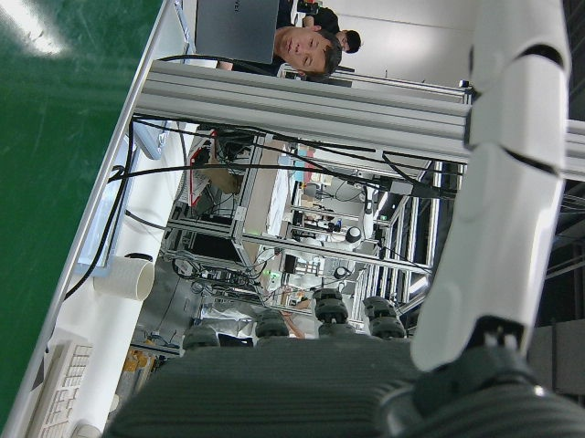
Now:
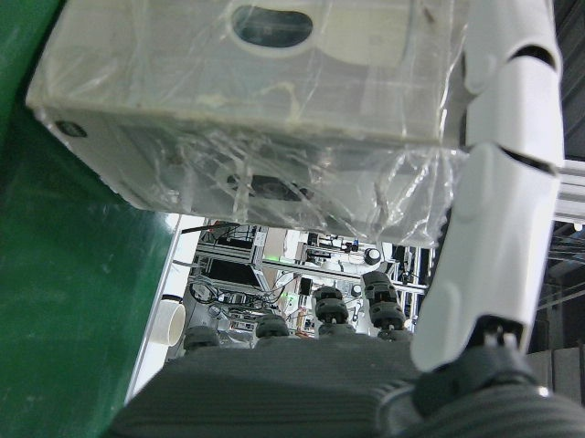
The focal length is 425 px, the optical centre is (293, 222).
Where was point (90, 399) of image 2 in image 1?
[15, 274]
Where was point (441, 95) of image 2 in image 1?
out of view
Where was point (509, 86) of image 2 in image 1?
moved
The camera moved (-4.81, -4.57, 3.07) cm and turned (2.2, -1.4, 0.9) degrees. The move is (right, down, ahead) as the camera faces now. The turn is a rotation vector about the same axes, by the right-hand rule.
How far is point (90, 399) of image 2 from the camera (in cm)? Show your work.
In image 1: (15, 274)
Lens distortion: small
With the camera's turn undone = (15, 274) rotated by (-2.2, 1.4, -0.9) degrees = (29, 294)
Parallax in y = 294 - 399 = -105 px
Pixels from centre = 294 - 222 = 72 px
Depth = (focal length × move down - pixels from centre × move ahead) / parallax = (425 × (-4.57) - 72 × 3.07) / (-105) = (-1942.25 - 221.04) / (-105) = -2163.29 / (-105) = 20.6 cm
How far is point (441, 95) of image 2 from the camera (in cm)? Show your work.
In image 1: out of view, so can't triangulate
Depth by eye ≈ 9.5 cm
